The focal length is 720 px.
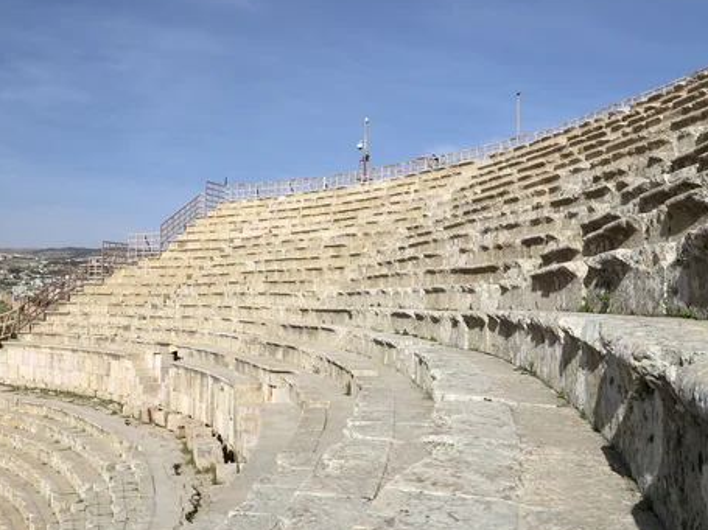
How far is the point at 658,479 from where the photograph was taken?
2.85 m

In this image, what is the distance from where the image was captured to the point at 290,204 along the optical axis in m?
26.8

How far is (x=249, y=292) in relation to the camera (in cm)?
1901

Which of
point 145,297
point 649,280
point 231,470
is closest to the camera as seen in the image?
point 649,280

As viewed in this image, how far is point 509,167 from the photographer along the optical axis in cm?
2063

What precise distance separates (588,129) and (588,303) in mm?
13519

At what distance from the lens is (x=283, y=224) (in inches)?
976

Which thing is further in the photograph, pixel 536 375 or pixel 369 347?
pixel 369 347

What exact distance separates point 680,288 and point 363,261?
43.8ft

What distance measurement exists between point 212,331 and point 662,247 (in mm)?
12691

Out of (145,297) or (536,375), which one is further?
(145,297)

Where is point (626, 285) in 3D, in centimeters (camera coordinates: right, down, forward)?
(234, 17, 631)

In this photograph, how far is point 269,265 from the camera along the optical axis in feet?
68.5

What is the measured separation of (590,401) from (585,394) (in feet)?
0.42

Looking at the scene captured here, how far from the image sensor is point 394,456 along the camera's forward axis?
14.6 ft

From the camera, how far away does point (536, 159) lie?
19235 mm

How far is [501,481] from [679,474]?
0.72m

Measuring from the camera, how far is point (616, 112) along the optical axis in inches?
772

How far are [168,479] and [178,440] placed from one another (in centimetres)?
282

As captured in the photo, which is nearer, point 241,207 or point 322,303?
point 322,303

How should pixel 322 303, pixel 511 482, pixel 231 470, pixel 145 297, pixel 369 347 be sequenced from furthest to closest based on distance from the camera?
1. pixel 145 297
2. pixel 322 303
3. pixel 369 347
4. pixel 231 470
5. pixel 511 482

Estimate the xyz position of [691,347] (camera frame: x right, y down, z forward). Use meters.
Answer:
(1.28, 0.31, 2.81)

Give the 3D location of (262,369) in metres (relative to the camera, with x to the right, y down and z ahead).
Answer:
(-1.45, 1.64, 11.36)
